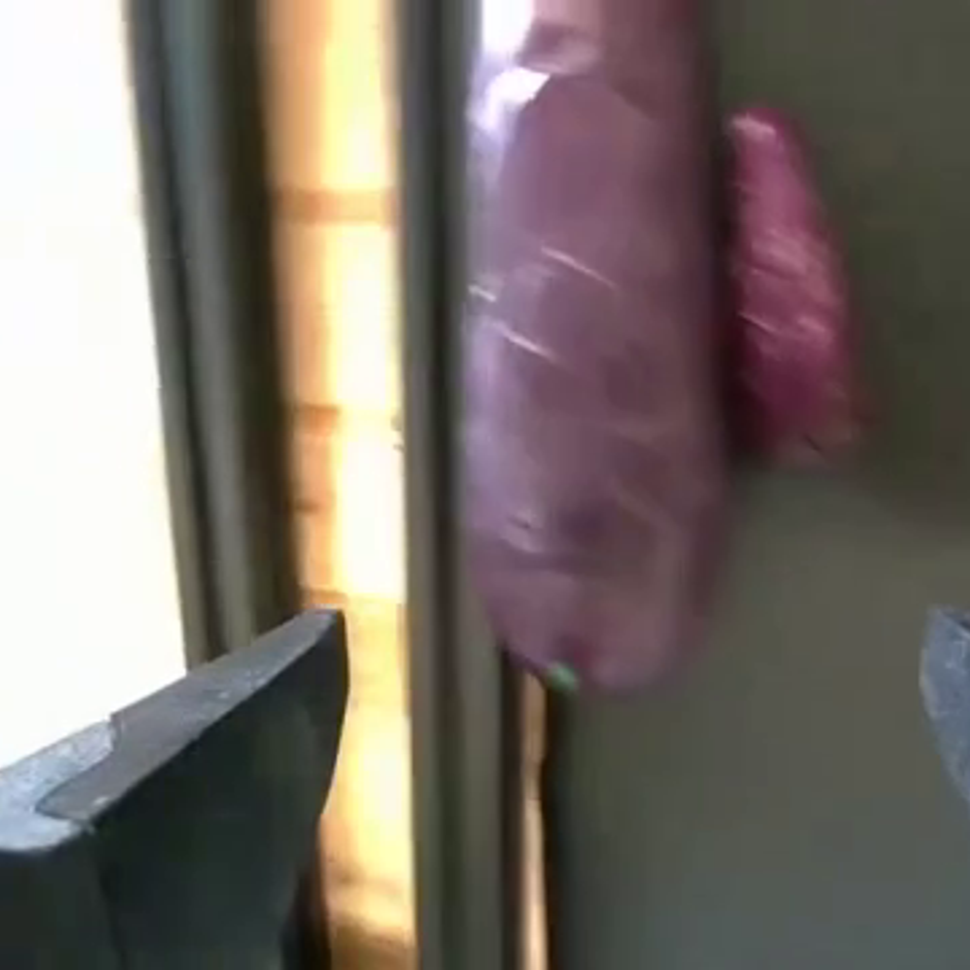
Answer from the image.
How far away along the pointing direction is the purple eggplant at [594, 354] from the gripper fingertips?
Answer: 3.6 cm
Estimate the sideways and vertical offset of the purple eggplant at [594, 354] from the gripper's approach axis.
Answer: 0.5 cm left / 3.0 cm up
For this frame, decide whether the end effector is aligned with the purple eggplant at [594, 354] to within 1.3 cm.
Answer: no
